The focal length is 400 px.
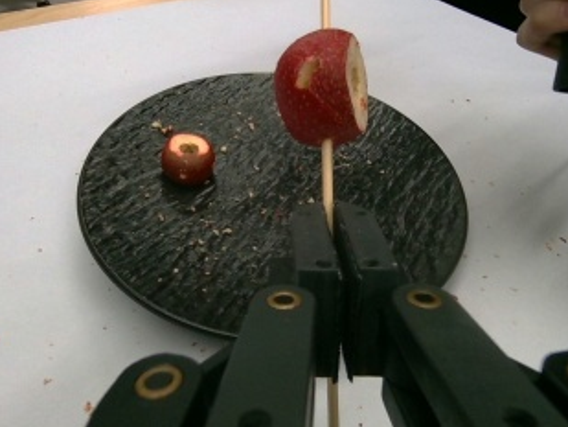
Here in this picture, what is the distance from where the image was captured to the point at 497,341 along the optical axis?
18.6 cm

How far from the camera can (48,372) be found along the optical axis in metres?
0.160

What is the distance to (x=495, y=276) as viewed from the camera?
21.2 cm

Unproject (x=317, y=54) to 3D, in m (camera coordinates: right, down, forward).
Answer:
(0.007, -0.034, 0.085)

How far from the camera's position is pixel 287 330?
0.063m

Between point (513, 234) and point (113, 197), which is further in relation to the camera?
point (513, 234)

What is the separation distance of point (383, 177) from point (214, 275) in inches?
4.72

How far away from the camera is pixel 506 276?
21.3 centimetres

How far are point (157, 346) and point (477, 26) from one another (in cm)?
47.7

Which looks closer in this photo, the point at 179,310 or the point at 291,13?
the point at 179,310

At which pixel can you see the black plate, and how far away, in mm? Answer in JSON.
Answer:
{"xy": [136, 242], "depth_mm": 187}

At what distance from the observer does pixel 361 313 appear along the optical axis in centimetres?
7.4

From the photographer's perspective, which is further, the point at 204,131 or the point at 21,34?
the point at 21,34

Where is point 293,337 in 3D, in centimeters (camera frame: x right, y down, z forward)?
(0.1, 1.9, 6.1)

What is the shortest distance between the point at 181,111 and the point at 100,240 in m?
0.114

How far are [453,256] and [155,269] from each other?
13.9 cm

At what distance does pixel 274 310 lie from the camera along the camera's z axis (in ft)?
0.223

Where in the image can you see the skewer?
[324,177]

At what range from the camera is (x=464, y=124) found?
1.026ft
